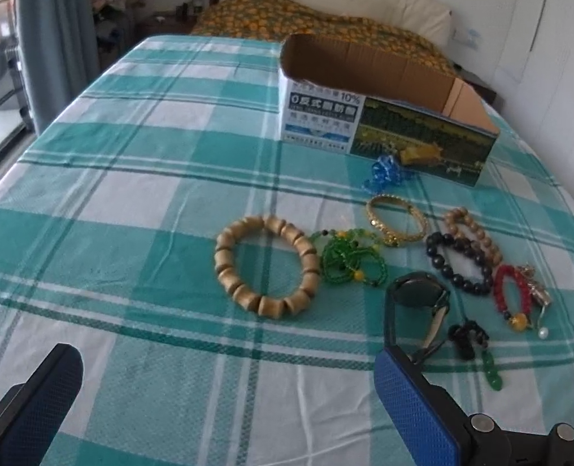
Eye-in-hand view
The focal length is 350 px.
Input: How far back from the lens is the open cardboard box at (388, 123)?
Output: Approx. 37.6 centimeters.
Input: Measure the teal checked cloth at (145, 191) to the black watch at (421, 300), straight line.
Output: Approx. 25.8 centimeters.
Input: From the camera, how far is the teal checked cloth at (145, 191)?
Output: Approx. 30.3 centimeters.
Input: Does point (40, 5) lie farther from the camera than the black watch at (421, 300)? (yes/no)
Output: Yes.
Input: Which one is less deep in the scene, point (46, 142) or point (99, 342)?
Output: Point (99, 342).
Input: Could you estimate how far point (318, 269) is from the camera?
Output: Approx. 25.7 centimeters.
